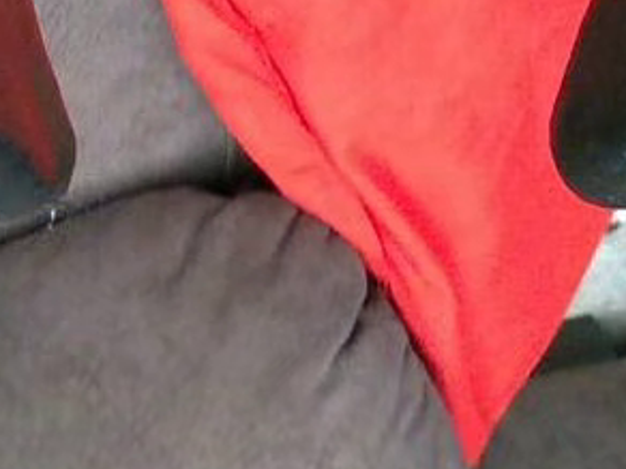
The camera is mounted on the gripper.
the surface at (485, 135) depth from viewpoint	27.7 centimetres.
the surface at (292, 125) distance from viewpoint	25.5 centimetres.
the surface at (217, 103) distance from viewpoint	26.0 centimetres.
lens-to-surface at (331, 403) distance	26.3 centimetres.
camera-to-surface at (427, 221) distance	28.9 centimetres.
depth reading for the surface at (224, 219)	27.7 centimetres.
